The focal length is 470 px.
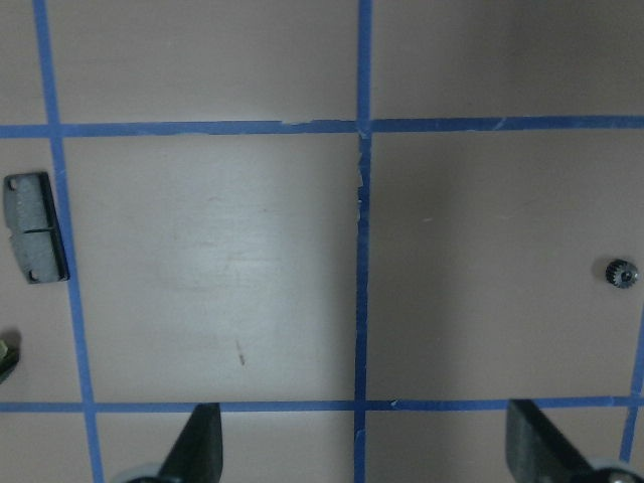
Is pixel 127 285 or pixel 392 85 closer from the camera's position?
pixel 392 85

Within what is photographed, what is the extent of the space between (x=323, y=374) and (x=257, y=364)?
58 millimetres

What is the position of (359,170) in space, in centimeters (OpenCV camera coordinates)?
(2.8, -5.7, 36.6)

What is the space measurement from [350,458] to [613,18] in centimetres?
41.6

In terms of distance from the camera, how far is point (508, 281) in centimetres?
38.6

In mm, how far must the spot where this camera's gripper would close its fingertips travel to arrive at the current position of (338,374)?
253

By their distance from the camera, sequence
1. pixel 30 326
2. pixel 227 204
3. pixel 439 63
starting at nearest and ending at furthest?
pixel 439 63
pixel 227 204
pixel 30 326

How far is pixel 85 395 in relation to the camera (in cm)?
41.4

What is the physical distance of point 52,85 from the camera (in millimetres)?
354

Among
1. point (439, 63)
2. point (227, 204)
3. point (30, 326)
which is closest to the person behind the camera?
point (439, 63)

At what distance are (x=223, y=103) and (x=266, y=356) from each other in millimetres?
212

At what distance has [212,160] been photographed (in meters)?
0.365

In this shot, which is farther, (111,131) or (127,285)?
(127,285)

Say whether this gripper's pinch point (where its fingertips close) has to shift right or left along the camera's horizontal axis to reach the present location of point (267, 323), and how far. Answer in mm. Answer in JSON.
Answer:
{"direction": "left", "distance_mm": 61}

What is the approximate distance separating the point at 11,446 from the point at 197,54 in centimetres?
38.8

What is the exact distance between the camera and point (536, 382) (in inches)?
16.03

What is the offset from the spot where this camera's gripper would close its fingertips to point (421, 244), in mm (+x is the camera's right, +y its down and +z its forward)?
(66, -57, 219)

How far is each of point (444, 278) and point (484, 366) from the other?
0.293 ft

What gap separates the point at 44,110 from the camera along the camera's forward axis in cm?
35.8

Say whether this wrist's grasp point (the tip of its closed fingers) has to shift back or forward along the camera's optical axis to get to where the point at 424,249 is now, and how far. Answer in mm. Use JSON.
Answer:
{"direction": "forward", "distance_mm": 220}

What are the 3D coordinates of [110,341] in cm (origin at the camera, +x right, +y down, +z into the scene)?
(-18.4, 8.5, 40.1)

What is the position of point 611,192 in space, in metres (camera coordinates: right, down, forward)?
(0.227, -0.040, 0.369)

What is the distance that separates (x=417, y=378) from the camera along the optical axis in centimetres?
40.7

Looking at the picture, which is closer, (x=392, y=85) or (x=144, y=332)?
(x=392, y=85)

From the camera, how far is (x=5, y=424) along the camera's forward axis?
0.421 metres

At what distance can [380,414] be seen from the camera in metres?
0.415

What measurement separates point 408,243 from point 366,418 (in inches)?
6.43
